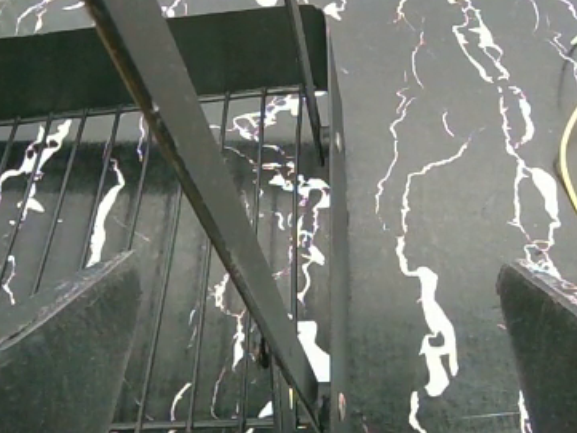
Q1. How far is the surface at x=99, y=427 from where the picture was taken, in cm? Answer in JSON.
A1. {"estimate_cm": 12.8}

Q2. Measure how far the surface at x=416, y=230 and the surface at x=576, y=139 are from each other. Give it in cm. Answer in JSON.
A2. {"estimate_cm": 9.0}

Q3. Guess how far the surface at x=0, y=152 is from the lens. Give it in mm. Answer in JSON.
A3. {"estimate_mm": 314}

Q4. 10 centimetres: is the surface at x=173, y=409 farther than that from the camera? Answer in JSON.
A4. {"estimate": true}

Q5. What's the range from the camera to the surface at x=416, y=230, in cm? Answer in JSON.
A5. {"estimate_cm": 26.3}

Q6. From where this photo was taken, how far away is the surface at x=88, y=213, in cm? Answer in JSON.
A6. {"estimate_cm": 28.7}

